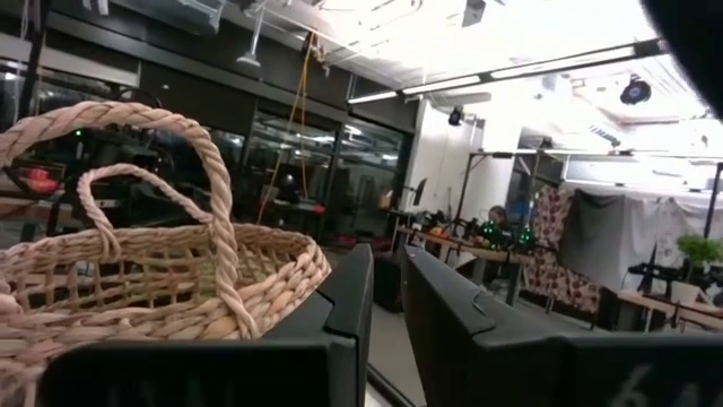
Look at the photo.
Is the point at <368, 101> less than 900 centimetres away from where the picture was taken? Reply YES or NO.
YES
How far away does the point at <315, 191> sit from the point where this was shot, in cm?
The depth is 546.5 centimetres.
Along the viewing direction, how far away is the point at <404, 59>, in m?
Depth: 5.001 metres.
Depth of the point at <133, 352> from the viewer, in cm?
That's 3.5 centimetres.
